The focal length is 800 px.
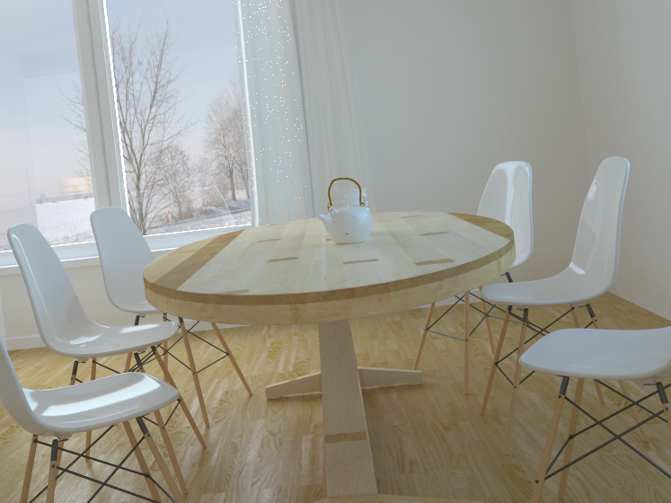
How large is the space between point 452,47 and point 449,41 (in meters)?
0.04

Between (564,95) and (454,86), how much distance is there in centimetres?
69

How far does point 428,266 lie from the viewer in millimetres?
1879

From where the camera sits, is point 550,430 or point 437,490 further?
point 437,490

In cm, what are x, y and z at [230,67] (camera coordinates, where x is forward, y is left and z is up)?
(506, 68, 119)

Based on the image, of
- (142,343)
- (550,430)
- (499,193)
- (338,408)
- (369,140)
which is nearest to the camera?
(550,430)

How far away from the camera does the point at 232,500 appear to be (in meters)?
2.50

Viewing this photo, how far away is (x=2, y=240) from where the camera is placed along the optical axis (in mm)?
5165

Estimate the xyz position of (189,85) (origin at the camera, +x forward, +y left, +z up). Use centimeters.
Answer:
(506, 95, 108)

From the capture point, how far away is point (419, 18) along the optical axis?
4947 millimetres

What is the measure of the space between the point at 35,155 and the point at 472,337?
3.01 metres

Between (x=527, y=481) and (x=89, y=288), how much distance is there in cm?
346

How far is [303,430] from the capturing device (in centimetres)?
306

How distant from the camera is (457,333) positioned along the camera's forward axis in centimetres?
435

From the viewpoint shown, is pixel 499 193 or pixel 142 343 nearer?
pixel 142 343

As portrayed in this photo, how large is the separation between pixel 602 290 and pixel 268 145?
2763 millimetres

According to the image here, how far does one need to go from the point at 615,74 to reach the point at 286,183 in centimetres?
200

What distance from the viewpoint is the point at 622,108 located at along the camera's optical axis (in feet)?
14.4

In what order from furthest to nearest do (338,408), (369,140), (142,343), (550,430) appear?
(369,140) > (142,343) > (338,408) > (550,430)

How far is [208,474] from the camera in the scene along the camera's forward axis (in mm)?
2721

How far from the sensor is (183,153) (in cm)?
512

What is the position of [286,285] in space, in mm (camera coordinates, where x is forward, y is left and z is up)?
(1819, 113, -76)
